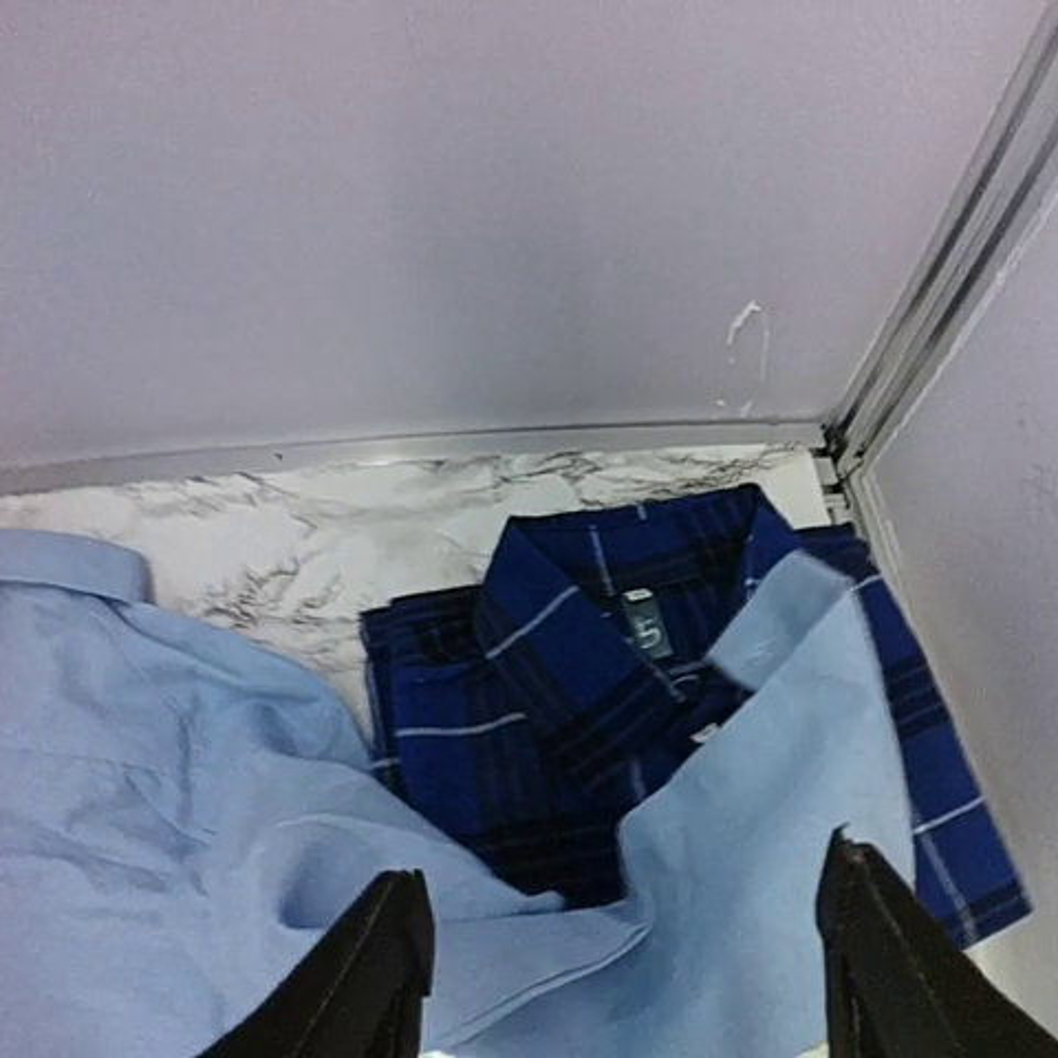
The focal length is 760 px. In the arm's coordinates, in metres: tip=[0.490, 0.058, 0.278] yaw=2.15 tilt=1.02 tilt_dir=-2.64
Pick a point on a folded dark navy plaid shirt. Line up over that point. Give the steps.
Folded dark navy plaid shirt: pixel (576, 664)
Spot straight below the gripper: (547, 931)
Error right in the picture: about 0.012 m
Error up in the picture: about 0.110 m
Picture right, in the arm's axes = (cos(yaw), sin(yaw)) = (cos(2.15), sin(2.15)) = (-0.547, 0.837)
Picture up, in the arm's axes = (-sin(yaw), cos(yaw)) = (-0.837, -0.547)
Move = error right * picture right + error up * picture up = 0.012 * (-0.547, 0.837) + 0.110 * (-0.837, -0.547) = (-0.099, -0.050) m
Goal = tip + move = (0.490, 0.058) + (-0.099, -0.050) = (0.391, 0.008) m
Length of the move = sqrt((-0.099)^2 + (-0.050)^2) = 0.111 m
Lined up before moving (within 0.02 m)? 0.111 >= 0.02, so no
